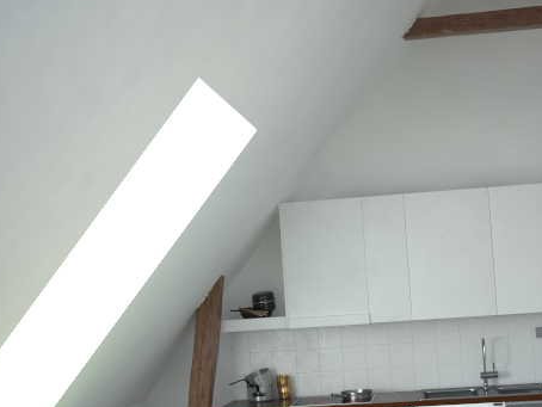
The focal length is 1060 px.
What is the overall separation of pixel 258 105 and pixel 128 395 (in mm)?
2928

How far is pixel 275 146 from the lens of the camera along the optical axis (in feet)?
20.8

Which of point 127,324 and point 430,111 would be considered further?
point 430,111

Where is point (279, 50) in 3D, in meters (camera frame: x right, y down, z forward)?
(0.04, -0.72, 5.06)

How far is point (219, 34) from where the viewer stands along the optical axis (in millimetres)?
4139

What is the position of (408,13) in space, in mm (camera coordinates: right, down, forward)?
(949, -1301, 7305)

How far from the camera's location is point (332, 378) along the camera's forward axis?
26.1ft

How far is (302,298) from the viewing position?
759 centimetres

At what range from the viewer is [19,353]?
19.0ft

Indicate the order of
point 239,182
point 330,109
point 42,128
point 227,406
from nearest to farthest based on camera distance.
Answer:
point 42,128, point 239,182, point 330,109, point 227,406

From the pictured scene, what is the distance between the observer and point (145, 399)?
321 inches

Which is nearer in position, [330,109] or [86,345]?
[86,345]

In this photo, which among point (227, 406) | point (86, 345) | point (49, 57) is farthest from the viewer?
point (227, 406)

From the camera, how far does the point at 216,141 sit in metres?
5.71

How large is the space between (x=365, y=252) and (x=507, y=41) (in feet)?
6.45

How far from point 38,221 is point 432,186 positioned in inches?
184

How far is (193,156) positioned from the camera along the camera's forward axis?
5.72 meters

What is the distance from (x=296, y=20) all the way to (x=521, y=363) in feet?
12.7

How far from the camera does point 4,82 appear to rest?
113 inches

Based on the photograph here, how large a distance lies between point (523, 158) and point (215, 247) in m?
2.59

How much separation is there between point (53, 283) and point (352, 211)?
100 inches

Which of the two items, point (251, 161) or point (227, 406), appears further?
point (227, 406)

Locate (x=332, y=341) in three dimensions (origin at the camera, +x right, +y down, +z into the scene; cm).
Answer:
(47, 105, 799)
